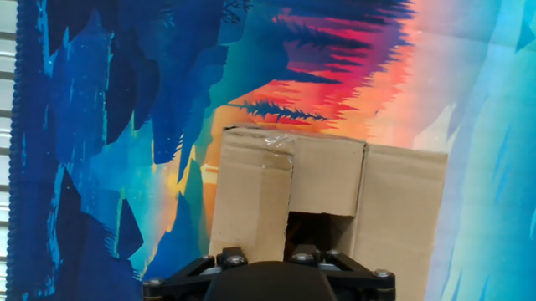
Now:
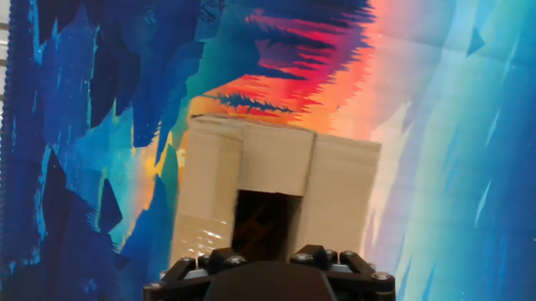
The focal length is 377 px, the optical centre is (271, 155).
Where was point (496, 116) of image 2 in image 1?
out of view
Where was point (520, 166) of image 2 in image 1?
out of view
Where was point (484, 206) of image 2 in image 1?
out of view
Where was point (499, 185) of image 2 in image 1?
out of view
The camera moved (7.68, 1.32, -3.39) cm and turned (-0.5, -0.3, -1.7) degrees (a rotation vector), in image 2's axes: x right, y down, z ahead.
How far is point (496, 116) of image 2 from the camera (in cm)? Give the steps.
Same point in image 1: out of view, so can't triangulate
Estimated depth ≈ 47.2 cm
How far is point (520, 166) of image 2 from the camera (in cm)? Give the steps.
Same point in image 1: out of view, so can't triangulate
Estimated depth ≈ 48.3 cm
